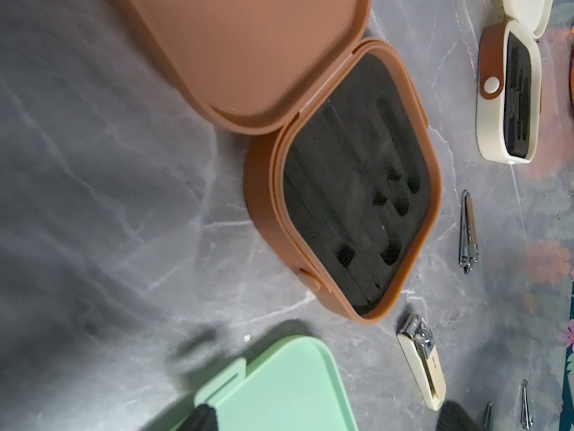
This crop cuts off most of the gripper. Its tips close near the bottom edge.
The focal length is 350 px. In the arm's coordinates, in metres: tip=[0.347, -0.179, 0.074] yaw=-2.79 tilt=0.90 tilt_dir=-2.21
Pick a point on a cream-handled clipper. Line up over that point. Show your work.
Cream-handled clipper: pixel (415, 335)
Spot straight below the gripper: (223, 358)
Gap right in the image ≈ 0.126 m
Gap up in the image ≈ -0.021 m (measured parallel to the ground, though from here the point appears above the landing spot)
Image right, in the arm's axes = (cos(yaw), sin(yaw)) = (cos(-2.79), sin(-2.79)) = (-0.939, -0.344)
Image up, in the arm's axes = (-sin(yaw), cos(yaw)) = (0.344, -0.939)
Move = gap right · image right + gap up · image up = 0.126 · (-0.939, -0.344) + (-0.021) · (0.344, -0.939) = (-0.126, -0.024) m
New position = tip + move = (0.347, -0.179) + (-0.126, -0.024) = (0.221, -0.203) m
Length of the move = √((-0.126)² + (-0.024)²) = 0.128 m
Lined up already (within 0.02 m)? 0.128 ≥ 0.02, so no
